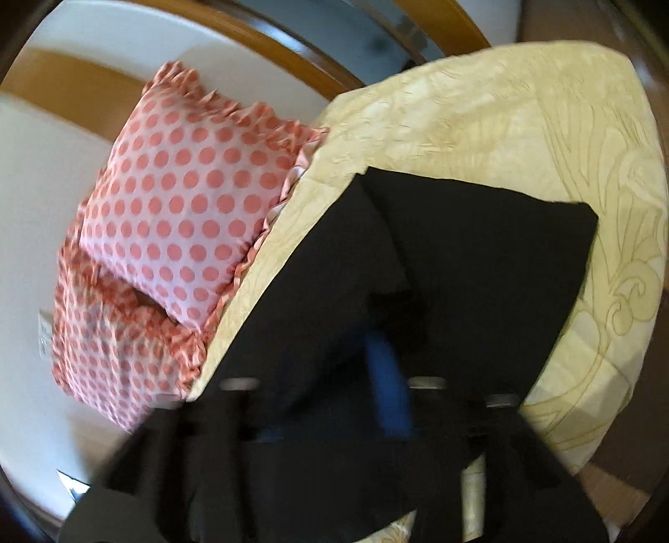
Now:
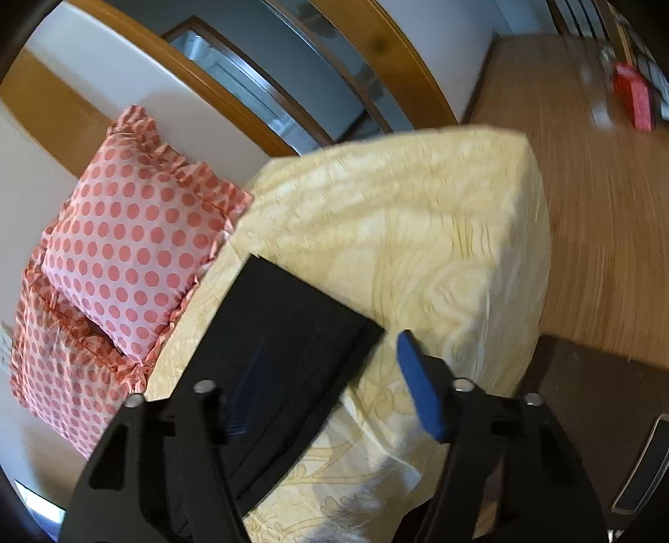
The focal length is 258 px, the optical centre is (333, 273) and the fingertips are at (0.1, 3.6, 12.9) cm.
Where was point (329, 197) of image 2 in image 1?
[444, 102]
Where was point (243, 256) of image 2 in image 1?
[335, 181]
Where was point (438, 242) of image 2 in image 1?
[608, 133]
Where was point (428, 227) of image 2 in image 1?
[592, 117]
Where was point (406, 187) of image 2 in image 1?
[543, 86]
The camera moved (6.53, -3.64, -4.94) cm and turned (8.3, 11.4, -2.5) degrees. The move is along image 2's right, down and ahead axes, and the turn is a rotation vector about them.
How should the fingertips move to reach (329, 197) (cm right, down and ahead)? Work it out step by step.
Same point in image 1: (444, 102)
Lens distortion: too large to triangulate
Depth by eye ~ 24.5 cm
Right of the camera ~ -0.4 cm
Down from the camera ~ -7.4 cm
From the fingertips = (right, down, depth) - fingertips = (-0.4, -7.4, 24.5) - (0.1, 3.6, 12.9) = (-0.5, -11.0, 11.6) cm
If I closed now, would that point be between the fingertips? no
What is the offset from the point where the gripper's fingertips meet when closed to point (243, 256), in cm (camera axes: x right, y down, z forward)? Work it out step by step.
Same point in image 1: (335, 181)
Lens distortion: too large to triangulate
Depth by eye ~ 30.6 cm
Right of the camera ~ -11.3 cm
Down from the camera ~ -2.1 cm
From the fingertips = (right, down, depth) - fingertips = (-11.3, -2.1, 30.6) - (0.1, 3.6, 12.9) = (-11.4, -5.7, 17.7) cm
If I closed now, would that point be between the fingertips? no
